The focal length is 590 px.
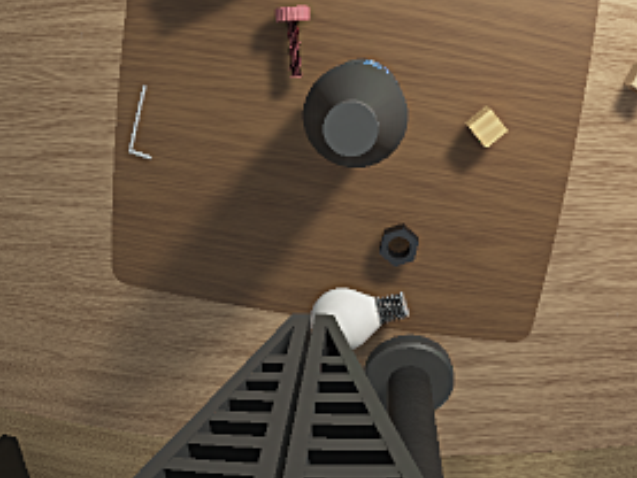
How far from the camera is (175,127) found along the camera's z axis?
1.728ft

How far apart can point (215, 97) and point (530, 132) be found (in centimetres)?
28.5

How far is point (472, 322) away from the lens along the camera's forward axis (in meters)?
0.559

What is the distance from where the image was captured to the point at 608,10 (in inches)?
17.76

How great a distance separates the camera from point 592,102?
1.574 ft

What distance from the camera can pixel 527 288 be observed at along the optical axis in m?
0.542

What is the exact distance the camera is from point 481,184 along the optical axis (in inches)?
20.27

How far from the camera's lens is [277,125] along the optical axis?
0.516 m

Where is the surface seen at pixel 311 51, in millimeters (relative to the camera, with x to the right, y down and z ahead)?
(-7, -162, 492)

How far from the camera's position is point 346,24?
0.482 metres

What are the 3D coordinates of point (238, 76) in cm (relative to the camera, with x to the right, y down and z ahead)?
(-7.3, -14.2, 50.6)

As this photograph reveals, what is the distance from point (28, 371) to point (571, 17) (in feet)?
2.281
